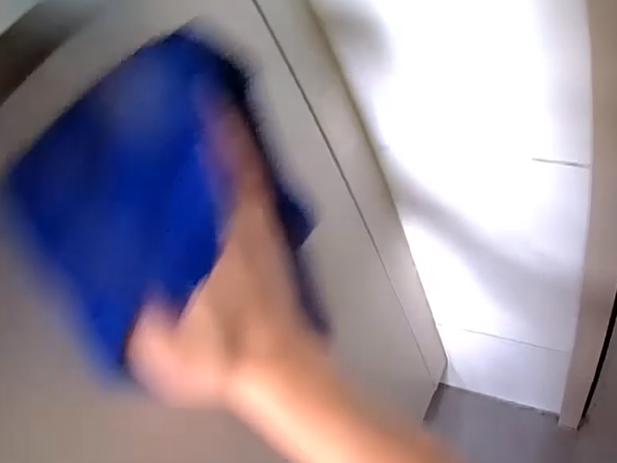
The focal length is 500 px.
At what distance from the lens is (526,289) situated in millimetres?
470

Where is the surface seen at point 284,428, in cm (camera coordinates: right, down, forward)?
(-1.2, 10.3, 24.4)

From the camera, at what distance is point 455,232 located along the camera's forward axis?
0.470 metres

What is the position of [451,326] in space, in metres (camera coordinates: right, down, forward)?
(0.182, 0.116, 0.601)

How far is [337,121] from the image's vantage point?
14.69 inches

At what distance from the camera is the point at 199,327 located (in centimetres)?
22.8

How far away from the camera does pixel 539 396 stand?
0.647 m

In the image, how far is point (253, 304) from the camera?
25.1 centimetres

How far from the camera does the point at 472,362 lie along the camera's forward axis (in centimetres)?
65.0

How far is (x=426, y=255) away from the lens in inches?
20.10

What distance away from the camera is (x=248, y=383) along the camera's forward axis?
246 mm
